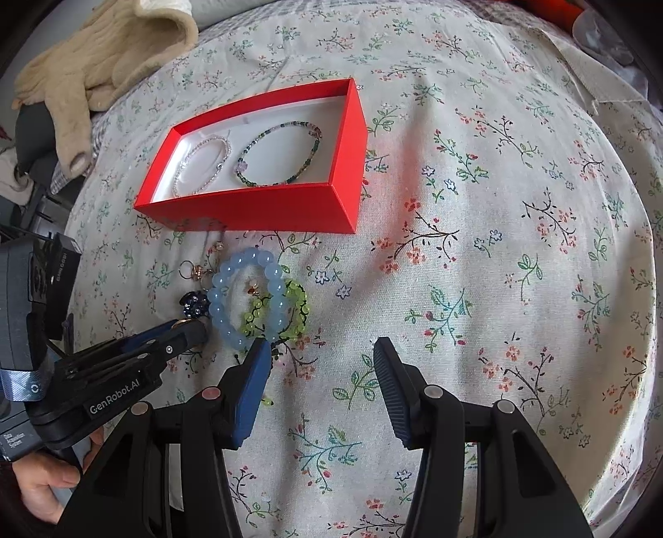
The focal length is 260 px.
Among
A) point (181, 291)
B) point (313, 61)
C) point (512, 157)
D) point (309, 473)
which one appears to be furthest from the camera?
point (313, 61)

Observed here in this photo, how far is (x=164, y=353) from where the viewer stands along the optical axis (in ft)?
0.45

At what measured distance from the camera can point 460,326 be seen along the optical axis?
137mm

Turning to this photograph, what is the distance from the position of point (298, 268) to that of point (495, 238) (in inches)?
5.39

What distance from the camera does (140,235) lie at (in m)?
0.23

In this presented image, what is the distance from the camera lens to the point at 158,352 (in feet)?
0.42

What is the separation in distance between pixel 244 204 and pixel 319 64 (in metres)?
0.25

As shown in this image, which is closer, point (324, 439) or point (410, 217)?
point (324, 439)

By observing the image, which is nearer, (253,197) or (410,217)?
(253,197)

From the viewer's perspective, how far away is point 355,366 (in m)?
0.15

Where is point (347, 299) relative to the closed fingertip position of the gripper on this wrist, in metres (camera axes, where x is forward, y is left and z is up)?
(0.028, -0.013, 0.024)

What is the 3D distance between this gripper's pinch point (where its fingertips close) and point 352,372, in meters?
0.03

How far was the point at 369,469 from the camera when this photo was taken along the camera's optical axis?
0.12 metres

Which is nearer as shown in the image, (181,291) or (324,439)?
(324,439)

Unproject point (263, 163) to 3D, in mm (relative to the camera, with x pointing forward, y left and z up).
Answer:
(157, 41, 79)

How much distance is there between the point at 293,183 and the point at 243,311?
92 mm

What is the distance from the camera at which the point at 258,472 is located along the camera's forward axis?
13.5 centimetres

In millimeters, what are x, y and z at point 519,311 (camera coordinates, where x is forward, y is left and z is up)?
(127, -124, -20)

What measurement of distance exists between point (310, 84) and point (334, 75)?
119 millimetres

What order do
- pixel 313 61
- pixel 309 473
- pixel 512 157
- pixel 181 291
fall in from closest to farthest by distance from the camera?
pixel 309 473
pixel 512 157
pixel 181 291
pixel 313 61

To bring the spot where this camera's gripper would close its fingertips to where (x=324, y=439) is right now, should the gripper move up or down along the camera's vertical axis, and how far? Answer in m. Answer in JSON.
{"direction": "down", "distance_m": 0.061}

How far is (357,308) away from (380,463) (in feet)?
0.33

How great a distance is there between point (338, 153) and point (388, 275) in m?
0.08

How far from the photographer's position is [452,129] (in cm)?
16.4

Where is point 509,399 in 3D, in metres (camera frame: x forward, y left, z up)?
(0.114, -0.115, -0.075)

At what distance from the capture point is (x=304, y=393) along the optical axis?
0.479ft

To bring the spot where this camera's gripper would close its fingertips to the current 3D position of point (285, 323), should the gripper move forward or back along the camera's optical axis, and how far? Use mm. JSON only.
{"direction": "forward", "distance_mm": 31}
